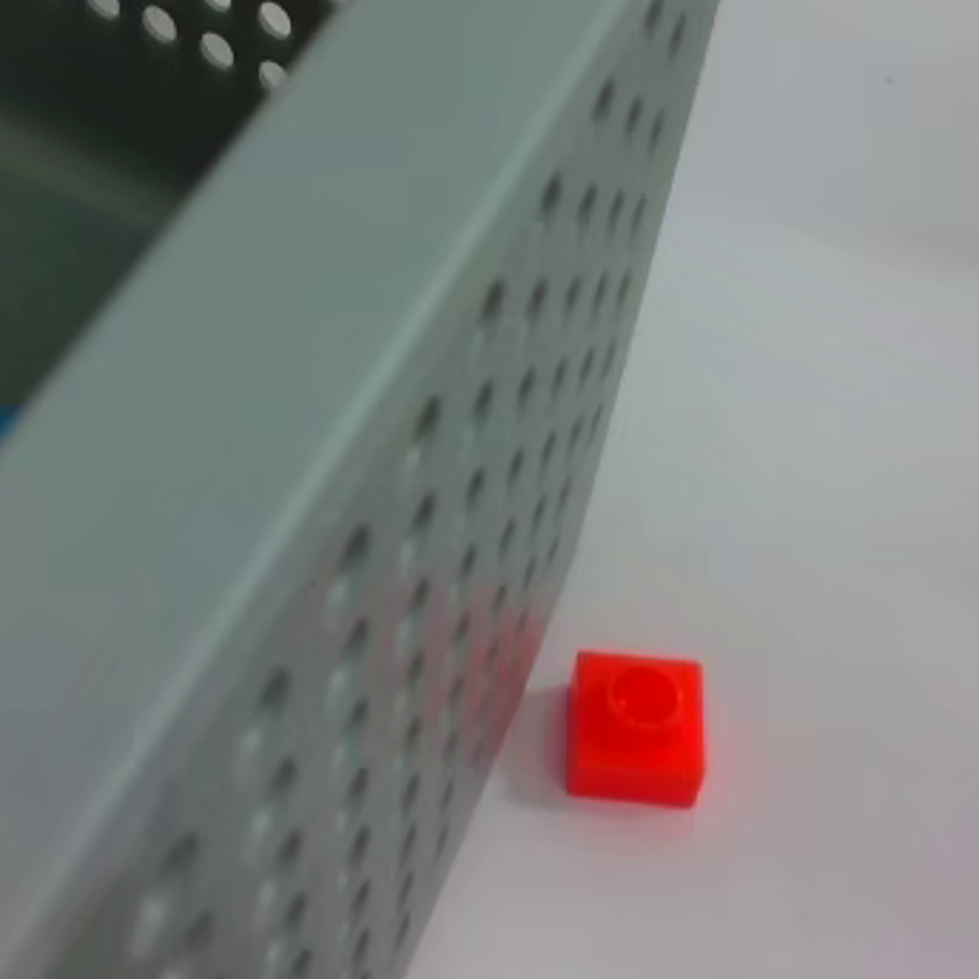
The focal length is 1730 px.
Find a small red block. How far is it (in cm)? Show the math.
Location: (638, 729)
Edge pixels: (627, 805), (642, 655)
Span in pixels = sqrt((642 - 627)^2 + (805 - 655)^2) = 151 px
Real span ≈ 1.9 cm
Depth = focal length * real span / span in pixels = 1730 * 1.9 / 151 = 21.8 cm
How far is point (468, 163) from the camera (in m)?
0.065
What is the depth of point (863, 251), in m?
0.273
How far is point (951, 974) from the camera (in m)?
0.205
